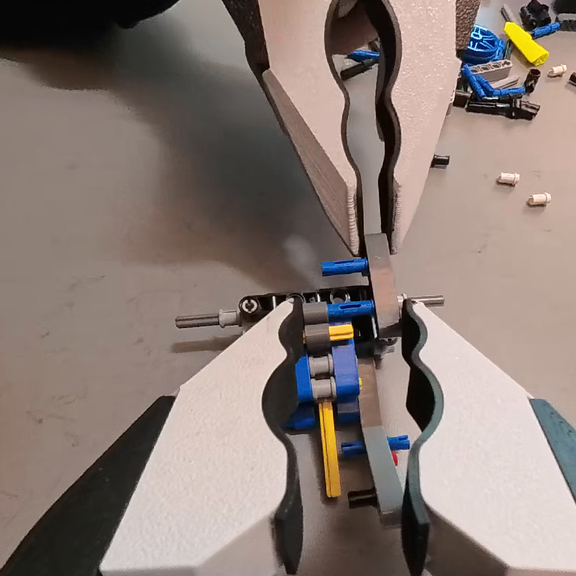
### depth of the blue assembly at (x=327, y=375)
Measure in cm. Tell me briefly.
15 centimeters.

### How much distance separates the camera from the grey beam at (x=371, y=404) in cm? Tell me briefly.
About 15 centimeters.

### Report the depth difference of the surface at (x=136, y=316) with respect to the surface at (x=277, y=449). Measure in cm. Tell me briefly.
Close to 12 centimeters.

### Depth of the surface at (x=360, y=269) from the viewer in cm? Tell me briefly.
About 16 centimeters from the camera.

### How far apart are the blue assembly at (x=327, y=375) and the grey beam at (x=371, y=404) in real space, point to point in cm? Tell me briefly.
Approximately 2 centimeters.

### does the surface at (x=535, y=243) sit closer to the lens than the surface at (x=370, y=381) does
Return a boolean.
False

